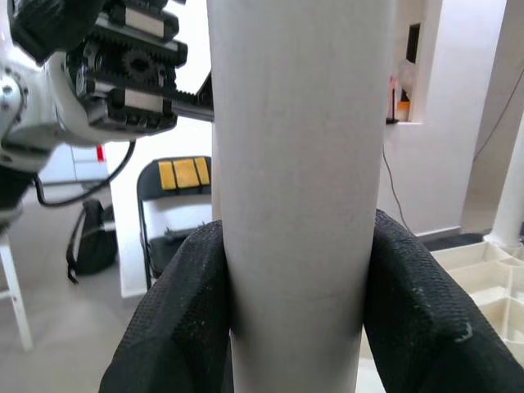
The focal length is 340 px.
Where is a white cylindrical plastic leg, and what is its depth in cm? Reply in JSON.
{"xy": [303, 67], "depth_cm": 5.6}
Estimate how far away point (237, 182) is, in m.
0.065
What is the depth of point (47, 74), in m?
0.192
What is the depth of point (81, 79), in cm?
15.2
